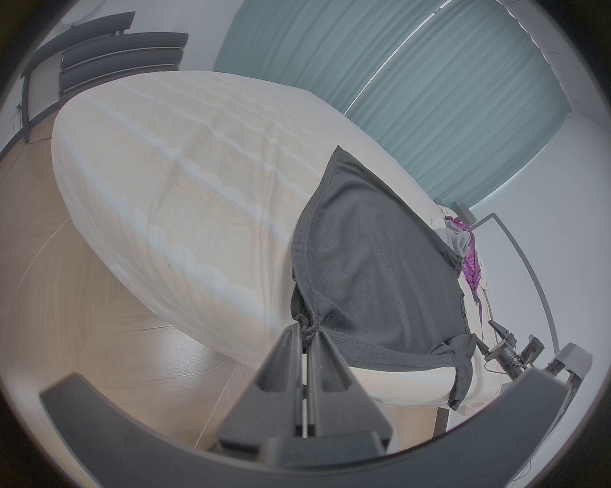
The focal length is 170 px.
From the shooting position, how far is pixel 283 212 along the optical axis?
0.584 ft

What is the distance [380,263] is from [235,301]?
0.19m

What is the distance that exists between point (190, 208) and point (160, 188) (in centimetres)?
3.7

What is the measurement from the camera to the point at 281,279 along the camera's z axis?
140mm

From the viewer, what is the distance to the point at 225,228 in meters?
0.14

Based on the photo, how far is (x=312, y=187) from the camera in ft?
0.77

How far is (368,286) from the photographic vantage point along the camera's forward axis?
0.599 ft

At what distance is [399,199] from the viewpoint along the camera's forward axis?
405 mm

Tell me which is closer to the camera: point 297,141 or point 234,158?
point 234,158

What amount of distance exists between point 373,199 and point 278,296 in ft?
0.94

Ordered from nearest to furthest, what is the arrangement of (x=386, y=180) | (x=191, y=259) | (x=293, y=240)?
(x=191, y=259), (x=293, y=240), (x=386, y=180)

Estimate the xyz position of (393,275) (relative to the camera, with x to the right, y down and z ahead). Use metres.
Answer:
(0.128, 0.046, 0.221)

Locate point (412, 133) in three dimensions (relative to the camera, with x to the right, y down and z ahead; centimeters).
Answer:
(100.1, -103.6, 120.0)

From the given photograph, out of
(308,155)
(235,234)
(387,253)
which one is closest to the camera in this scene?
(235,234)

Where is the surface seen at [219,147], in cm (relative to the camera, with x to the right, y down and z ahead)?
(-10.8, -12.1, 17.5)

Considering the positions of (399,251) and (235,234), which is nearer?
(235,234)

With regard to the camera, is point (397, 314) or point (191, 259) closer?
point (191, 259)

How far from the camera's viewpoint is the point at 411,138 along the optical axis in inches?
48.46

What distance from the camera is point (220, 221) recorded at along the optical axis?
0.14 metres

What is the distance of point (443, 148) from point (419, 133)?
0.942 feet

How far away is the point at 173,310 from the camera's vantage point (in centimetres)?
15.6

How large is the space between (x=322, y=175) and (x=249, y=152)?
12.7cm

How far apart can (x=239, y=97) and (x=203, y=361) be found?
69.3cm
